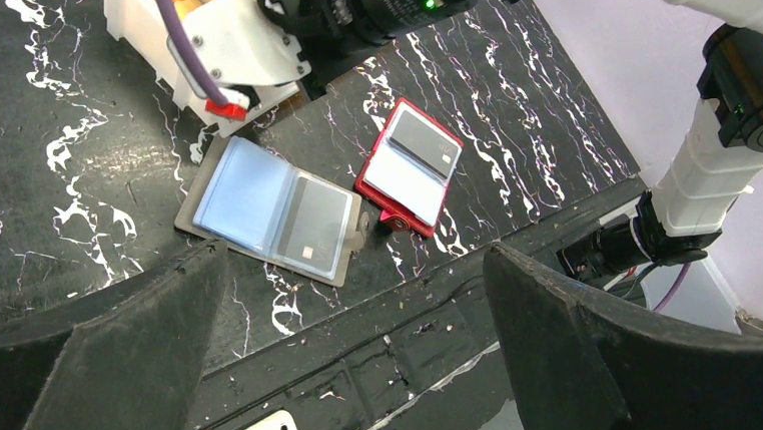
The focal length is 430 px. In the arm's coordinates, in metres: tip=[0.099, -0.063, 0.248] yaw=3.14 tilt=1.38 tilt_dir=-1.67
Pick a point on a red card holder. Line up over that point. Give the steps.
Red card holder: pixel (410, 166)
Going straight down, the gripper lands at: (216, 347)
Offset right in the image ≈ 0.185 m
Offset up in the image ≈ 0.211 m
Image right, in the arm's axes = (cos(yaw), sin(yaw)) = (cos(3.14), sin(3.14)) = (-1.000, 0.002)
Image up, in the arm's axes = (-sin(yaw), cos(yaw)) = (-0.002, -1.000)
Move = offset right × image right + offset up × image up = 0.185 × (-1.000, 0.002) + 0.211 × (-0.002, -1.000) = (-0.185, -0.211) m
New position = tip + move = (0.099, -0.063) + (-0.185, -0.211) = (-0.086, -0.274) m
Length of the move = √((-0.185)² + (-0.211)²) = 0.281 m
Lined up to begin with (within 0.02 m)? 0.281 ≥ 0.02, so no
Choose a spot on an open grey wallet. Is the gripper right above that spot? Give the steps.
Open grey wallet: pixel (268, 209)
Going straight down, the gripper lands at: (216, 347)
Offset right in the image ≈ 0.026 m
Offset up in the image ≈ 0.118 m
Image right, in the arm's axes = (cos(yaw), sin(yaw)) = (cos(3.14), sin(3.14)) = (-1.000, 0.002)
Image up, in the arm's axes = (-sin(yaw), cos(yaw)) = (-0.002, -1.000)
Move = offset right × image right + offset up × image up = 0.026 × (-1.000, 0.002) + 0.118 × (-0.002, -1.000) = (-0.026, -0.118) m
New position = tip + move = (0.099, -0.063) + (-0.026, -0.118) = (0.073, -0.181) m
Length of the move = √((-0.026)² + (-0.118)²) = 0.121 m
Lined up (within 0.02 m)? 0.121 ≥ 0.02, so no
